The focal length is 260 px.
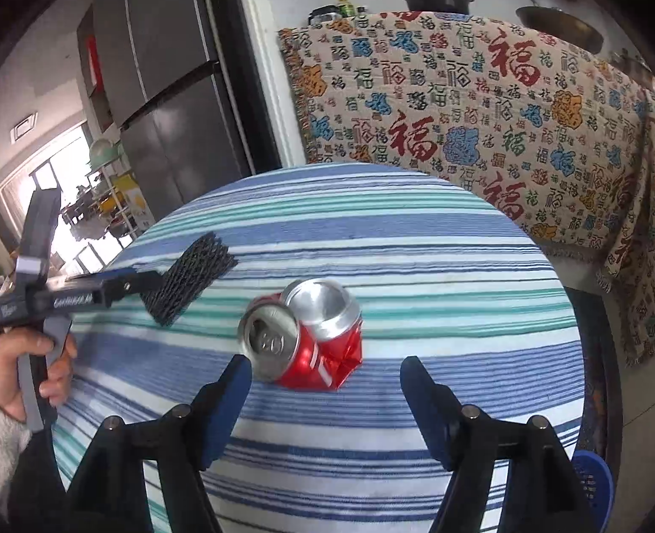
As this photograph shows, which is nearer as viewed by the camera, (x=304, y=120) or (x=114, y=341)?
(x=114, y=341)

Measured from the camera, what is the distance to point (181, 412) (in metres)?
0.07

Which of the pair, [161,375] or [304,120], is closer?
[161,375]

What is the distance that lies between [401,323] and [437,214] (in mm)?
182

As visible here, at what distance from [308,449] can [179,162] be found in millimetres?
1049

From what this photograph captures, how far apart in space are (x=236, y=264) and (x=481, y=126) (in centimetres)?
57.4

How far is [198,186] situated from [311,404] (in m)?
0.97

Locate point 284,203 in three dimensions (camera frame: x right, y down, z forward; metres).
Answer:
(-0.065, -0.096, 0.388)

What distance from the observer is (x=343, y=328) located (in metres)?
0.17

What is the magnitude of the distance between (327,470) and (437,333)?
0.418 feet

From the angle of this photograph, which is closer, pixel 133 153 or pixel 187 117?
pixel 187 117

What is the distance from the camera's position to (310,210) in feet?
1.18

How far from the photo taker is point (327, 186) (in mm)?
417

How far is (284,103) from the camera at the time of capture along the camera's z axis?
58.1cm

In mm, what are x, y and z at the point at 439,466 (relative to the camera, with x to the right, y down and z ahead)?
(68, 117, 110)

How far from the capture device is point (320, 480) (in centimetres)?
11.5

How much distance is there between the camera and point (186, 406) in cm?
7.1

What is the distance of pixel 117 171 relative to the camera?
1428 mm

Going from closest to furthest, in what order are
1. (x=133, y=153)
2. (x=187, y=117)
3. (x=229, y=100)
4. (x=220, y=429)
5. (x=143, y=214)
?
(x=220, y=429)
(x=229, y=100)
(x=187, y=117)
(x=133, y=153)
(x=143, y=214)

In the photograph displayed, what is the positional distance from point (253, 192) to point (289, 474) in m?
0.43

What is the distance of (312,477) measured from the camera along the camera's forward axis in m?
0.12

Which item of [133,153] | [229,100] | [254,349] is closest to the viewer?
[254,349]

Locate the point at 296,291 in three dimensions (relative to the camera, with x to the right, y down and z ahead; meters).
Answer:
(-0.022, 0.018, 0.184)
